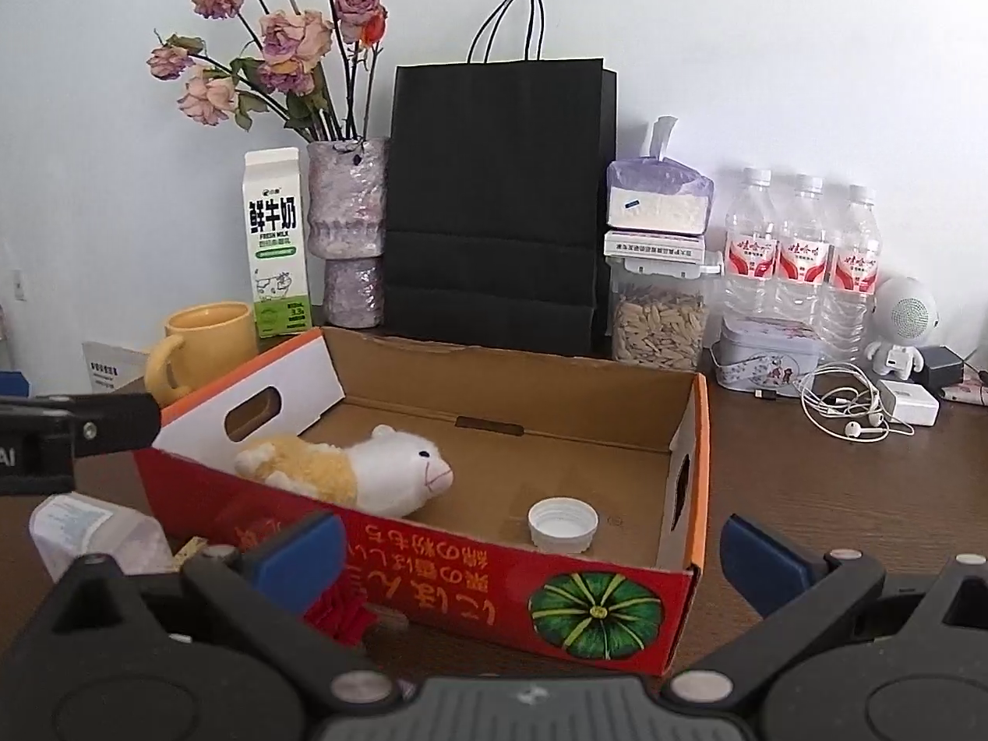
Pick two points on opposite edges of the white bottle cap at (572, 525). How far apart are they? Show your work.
True size ~ 4.1 cm
Edge pixels: (527, 522), (597, 528)
Size in the image = sqrt((597 - 527)**2 + (528 - 522)**2) = 70 px
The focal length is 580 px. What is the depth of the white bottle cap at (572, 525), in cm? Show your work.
Distance = focal length * true size / size in the image = 580 * 4.1 / 70 = 34.0 cm
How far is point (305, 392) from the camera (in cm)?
45.8
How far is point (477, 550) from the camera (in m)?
0.237
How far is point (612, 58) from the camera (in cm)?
61.1
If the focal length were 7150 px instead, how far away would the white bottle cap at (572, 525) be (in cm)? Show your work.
Distance = focal length * true size / size in the image = 7150 * 4.1 / 70 = 418.8 cm
